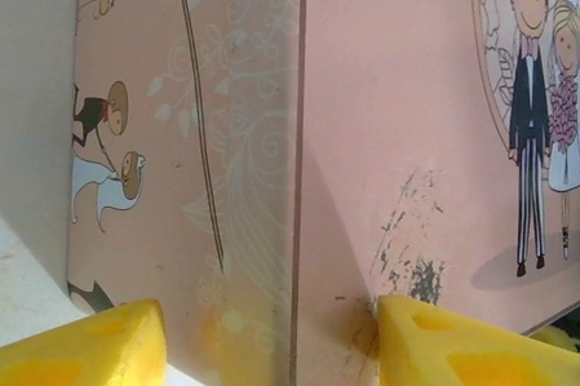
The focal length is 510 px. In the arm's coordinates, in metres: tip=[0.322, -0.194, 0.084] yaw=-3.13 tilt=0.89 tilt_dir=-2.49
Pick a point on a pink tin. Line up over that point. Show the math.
Pink tin: at (424, 87)
Where the gripper would land: (264, 325)
Offset right in the image ≈ 0.034 m
Offset up in the image ≈ 0.046 m
Image right, in the arm's axes = (cos(yaw), sin(yaw)) = (cos(-3.13), sin(-3.13)) = (-1.000, -0.012)
Image up, in the arm's axes = (-sin(yaw), cos(yaw)) = (0.012, -1.000)
Move = offset right × image right + offset up × image up = 0.034 × (-1.000, -0.012) + 0.046 × (0.012, -1.000) = (-0.033, -0.046) m
Goal = tip + move = (0.322, -0.194) + (-0.033, -0.046) = (0.289, -0.240) m
Length of the move = √((-0.033)² + (-0.046)²) = 0.057 m
Lined up before moving (within 0.02 m)? 0.057 ≥ 0.02, so no
